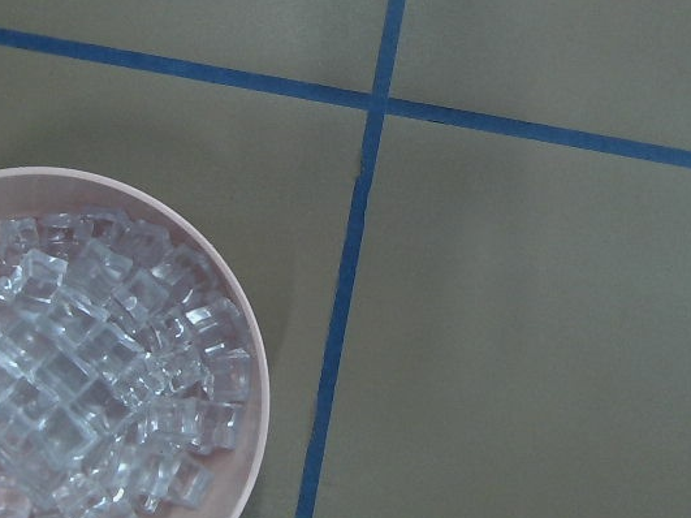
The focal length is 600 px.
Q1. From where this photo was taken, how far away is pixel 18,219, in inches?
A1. 11.8 inches.

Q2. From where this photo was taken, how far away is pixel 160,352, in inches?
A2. 11.7 inches.

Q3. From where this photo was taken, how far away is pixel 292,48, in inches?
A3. 14.0 inches.

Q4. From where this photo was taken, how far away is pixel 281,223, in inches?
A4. 14.0 inches.

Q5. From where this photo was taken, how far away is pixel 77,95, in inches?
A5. 13.8 inches.

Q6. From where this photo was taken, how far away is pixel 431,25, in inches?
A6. 14.2 inches.

